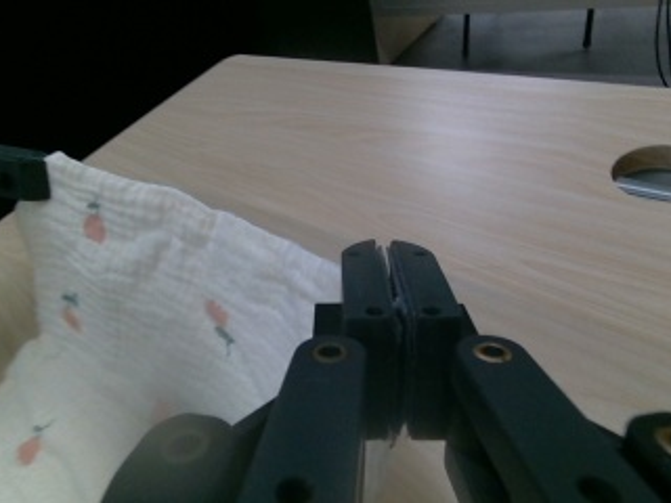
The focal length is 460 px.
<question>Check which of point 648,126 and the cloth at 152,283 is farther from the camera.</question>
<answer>Point 648,126.</answer>
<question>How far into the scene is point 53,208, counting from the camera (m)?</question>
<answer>0.256 m.</answer>
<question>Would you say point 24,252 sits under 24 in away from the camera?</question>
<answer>Yes.</answer>
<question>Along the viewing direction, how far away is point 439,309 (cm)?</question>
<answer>8.1 cm.</answer>
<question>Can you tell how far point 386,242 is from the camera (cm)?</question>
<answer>28.1 cm.</answer>
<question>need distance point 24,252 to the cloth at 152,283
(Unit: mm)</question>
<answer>271 mm.</answer>
